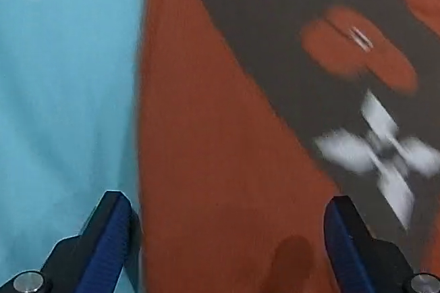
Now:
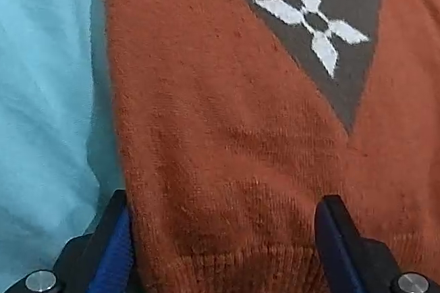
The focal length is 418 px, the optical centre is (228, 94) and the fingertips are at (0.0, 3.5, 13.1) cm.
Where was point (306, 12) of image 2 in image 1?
[379, 146]
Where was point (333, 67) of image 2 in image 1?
[407, 215]
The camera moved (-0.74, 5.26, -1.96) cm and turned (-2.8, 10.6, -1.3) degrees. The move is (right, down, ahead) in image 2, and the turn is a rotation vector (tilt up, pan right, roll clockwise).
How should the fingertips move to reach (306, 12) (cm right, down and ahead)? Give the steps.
Match in image 1: (379, 146)
Lens distortion: small
Without the rotation = (379, 146) rotated by (2.8, -10.6, 1.3) degrees = (295, 126)
Shift in y = 126 − 12 = 114 px
Pixels from centre = 126 − 94 = 32 px
Depth = (focal length × move down − pixels from centre × move ahead) / shift = (418 × 5.26 − 32 × (-1.96)) / 114 = (2198.68 − (-62.72)) / 114 = 2261.4 / 114 = 19.8 cm
Right of the camera ≈ 3.8 cm
Down from the camera ≈ -4.0 cm
Offset = (right, down, depth) − fingertips = (3.8, -4.0, 19.8) − (0.0, 3.5, 13.1) = (3.8, -7.5, 6.7) cm
Would closing now pinch that exact spot? no
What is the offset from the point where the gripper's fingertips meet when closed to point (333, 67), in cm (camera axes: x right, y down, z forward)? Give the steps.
Match in image 1: (407, 215)
Lens distortion: too large to triangulate
Depth by eye ≈ 18.3 cm
Right of the camera = (x − centre x) × depth / focal length = (333 − 228) × 18.3 / 418 = 4.6 cm
Down from the camera = (y − centre y) × depth / focal length = (67 − 94) × 18.3 / 418 = -1.2 cm
Offset = (right, down, depth) − fingertips = (4.6, -1.2, 18.3) − (0.0, 3.5, 13.1) = (4.6, -4.7, 5.2) cm
Would closing now pinch that exact spot? no
